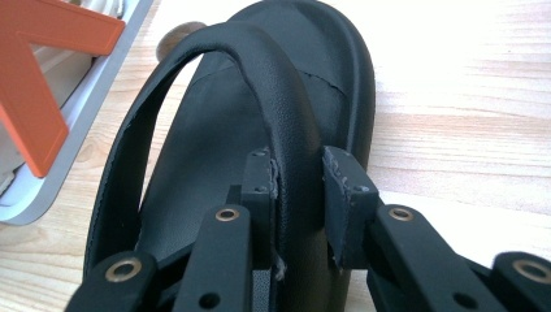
Tell which is farther away: the spot at (386, 25) or the spot at (377, 121).
a: the spot at (377, 121)
b: the spot at (386, 25)
=> b
What's the depth of the spot at (178, 215) in this frame?
a: 8.1cm
b: 15.6cm
c: 2.2cm
d: 4.2cm
=> b
I want to know how far the spot at (508, 154) is from the spot at (178, 215).
a: 25.8cm
b: 17.1cm
c: 11.4cm
d: 38.7cm
=> b
What's the distance to the spot at (545, 125) from the camera position?
a: 13.8cm
b: 26.2cm
=> a
Please tell me the depth of the spot at (510, 204) as seen from the camera.
a: 6.4cm
b: 25.1cm
c: 3.3cm
d: 12.7cm
=> d
Could you tell me how far apart the spot at (545, 125) and the spot at (386, 25) really are?
a: 25.4cm
b: 10.6cm
c: 16.4cm
=> b
what's the real distance the spot at (510, 204) to the spot at (377, 121)
a: 7.2cm
b: 4.0cm
c: 2.3cm
=> a
